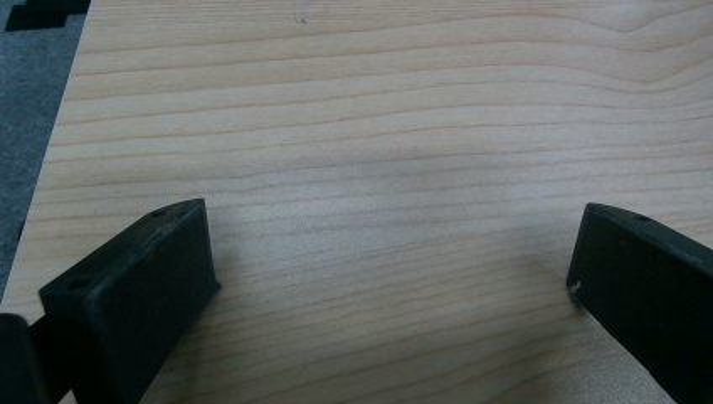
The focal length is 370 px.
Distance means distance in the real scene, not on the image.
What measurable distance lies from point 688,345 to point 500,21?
0.120 m

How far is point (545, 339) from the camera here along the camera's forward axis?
3.53 inches

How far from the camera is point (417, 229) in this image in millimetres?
102

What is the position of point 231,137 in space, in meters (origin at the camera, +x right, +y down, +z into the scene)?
(-0.039, -0.020, 0.114)

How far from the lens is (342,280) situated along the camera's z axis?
96 mm

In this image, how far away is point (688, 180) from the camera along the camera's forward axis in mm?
109

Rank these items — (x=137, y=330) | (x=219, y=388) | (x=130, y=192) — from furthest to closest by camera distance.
(x=130, y=192)
(x=219, y=388)
(x=137, y=330)

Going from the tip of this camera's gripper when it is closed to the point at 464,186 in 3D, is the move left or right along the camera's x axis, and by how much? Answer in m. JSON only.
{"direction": "right", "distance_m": 0.022}

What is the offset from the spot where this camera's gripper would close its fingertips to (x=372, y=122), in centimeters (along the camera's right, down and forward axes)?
(-0.5, -3.3, 0.3)

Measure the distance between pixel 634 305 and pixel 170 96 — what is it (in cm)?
13.7

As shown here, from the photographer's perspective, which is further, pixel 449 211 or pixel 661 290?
pixel 449 211

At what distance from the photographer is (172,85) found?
123 millimetres

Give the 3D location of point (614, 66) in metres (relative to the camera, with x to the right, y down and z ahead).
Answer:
(0.091, -0.048, 0.128)

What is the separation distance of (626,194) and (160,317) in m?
0.124

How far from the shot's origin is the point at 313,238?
0.330 feet

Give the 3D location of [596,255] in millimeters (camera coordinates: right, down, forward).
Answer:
(51, 11, 77)

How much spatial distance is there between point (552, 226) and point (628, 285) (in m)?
0.034

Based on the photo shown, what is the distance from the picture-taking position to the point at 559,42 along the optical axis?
0.132 m

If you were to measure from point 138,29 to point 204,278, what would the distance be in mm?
108

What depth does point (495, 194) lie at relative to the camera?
106 mm

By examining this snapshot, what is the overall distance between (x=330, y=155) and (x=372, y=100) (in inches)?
0.99

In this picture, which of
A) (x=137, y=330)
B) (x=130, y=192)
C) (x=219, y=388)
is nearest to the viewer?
(x=137, y=330)

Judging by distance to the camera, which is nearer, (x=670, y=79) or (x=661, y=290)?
(x=661, y=290)

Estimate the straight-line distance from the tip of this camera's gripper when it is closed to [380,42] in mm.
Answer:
67

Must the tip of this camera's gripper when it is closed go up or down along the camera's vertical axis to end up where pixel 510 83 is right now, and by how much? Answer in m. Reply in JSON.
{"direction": "up", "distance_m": 0.048}

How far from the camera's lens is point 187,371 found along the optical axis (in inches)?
3.41

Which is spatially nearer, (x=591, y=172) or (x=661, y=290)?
(x=661, y=290)
